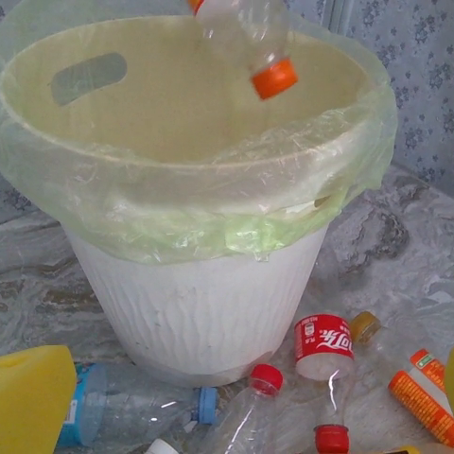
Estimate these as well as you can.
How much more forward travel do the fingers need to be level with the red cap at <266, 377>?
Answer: 196 mm
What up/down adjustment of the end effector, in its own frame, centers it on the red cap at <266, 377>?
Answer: down 218 mm
